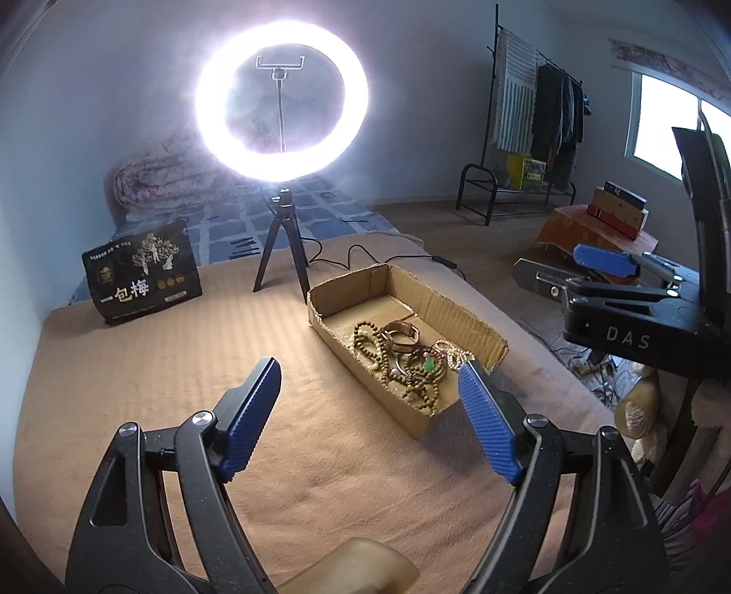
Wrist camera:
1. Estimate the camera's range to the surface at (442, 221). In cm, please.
Roughly 179.9 cm.
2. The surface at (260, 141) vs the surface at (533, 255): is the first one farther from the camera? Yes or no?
No.
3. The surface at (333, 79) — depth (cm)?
Roughly 33.8 cm.
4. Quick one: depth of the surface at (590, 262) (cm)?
Roughly 17.3 cm.
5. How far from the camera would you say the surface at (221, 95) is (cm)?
Roughly 29.7 cm.
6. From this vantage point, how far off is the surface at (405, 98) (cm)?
Roughly 159.5 cm.
